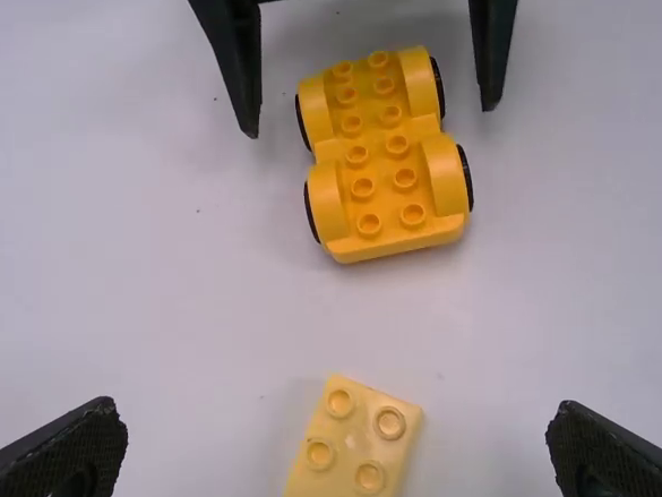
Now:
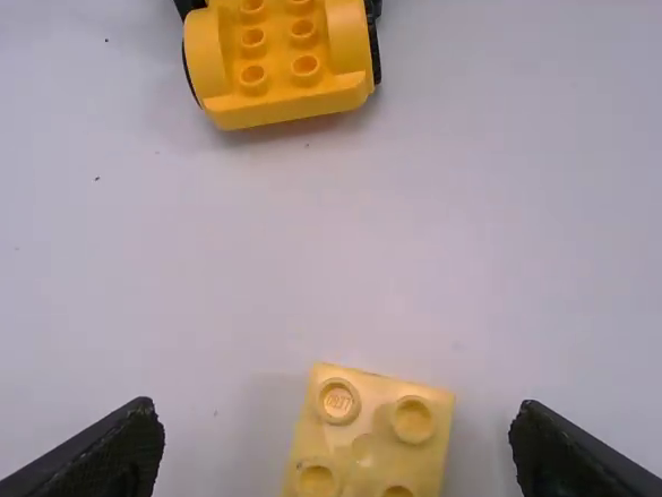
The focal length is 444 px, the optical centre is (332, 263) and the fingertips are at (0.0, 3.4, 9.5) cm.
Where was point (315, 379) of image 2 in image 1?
[328, 387]
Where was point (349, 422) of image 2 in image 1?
[345, 417]
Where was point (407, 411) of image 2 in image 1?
[386, 416]
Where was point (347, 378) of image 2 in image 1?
[349, 388]
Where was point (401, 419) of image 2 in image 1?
[380, 420]
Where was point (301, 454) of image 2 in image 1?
[311, 433]
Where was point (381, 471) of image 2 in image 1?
[362, 452]
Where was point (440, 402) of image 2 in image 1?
[410, 412]
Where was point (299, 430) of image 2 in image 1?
[312, 418]
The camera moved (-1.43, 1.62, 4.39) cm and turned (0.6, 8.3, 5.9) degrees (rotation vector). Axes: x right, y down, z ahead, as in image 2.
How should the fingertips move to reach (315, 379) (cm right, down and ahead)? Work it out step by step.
Same point in image 1: (328, 387)
Lens distortion: small
Corrected for the turn = (328, 387) rotated by (-0.6, -8.3, -5.9) degrees = (276, 396)
Parallax in x = 276 - 315 = -39 px
Pixels from centre = 276 - 332 = -56 px
Depth = (focal length * move right - pixels from centre * move ahead) / parallax = (444 * (-1.43) - (-56) * 4.39) / (-39) = (-634.92 - (-245.84)) / (-39) = -389.08 / (-39) = 10.0 cm
Right of the camera = (x - centre x) * depth / focal length = (315 - 332) * 10.0 / 444 = -0.4 cm
Down from the camera = (y - centre y) * depth / focal length = (379 - 263) * 10.0 / 444 = 2.6 cm
Offset = (right, down, depth) - fingertips = (-0.4, 2.6, 10.0) - (0.0, 3.4, 9.5) = (-0.4, -0.8, 0.5) cm
Is that point where the fingertips would close? maybe
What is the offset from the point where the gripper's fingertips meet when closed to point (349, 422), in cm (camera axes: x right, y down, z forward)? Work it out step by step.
Same point in image 1: (345, 417)
Lens distortion: small
Corrected for the turn = (345, 417) rotated by (-0.6, -8.3, -5.9) degrees = (297, 424)
Parallax in x = 297 - 349 = -52 px
Pixels from centre = 297 - 332 = -35 px
Depth = (focal length * move right - pixels from centre * move ahead) / parallax = (444 * (-1.43) - (-35) * 4.39) / (-52) = (-634.92 - (-153.65)) / (-52) = -481.27 / (-52) = 9.3 cm
Right of the camera = (x - centre x) * depth / focal length = (349 - 332) * 9.3 / 444 = 0.4 cm
Down from the camera = (y - centre y) * depth / focal length = (422 - 263) * 9.3 / 444 = 3.3 cm
Offset = (right, down, depth) - fingertips = (0.4, 3.3, 9.3) - (0.0, 3.4, 9.5) = (0.4, -0.1, -0.2) cm
Is that point where the fingertips would close? yes
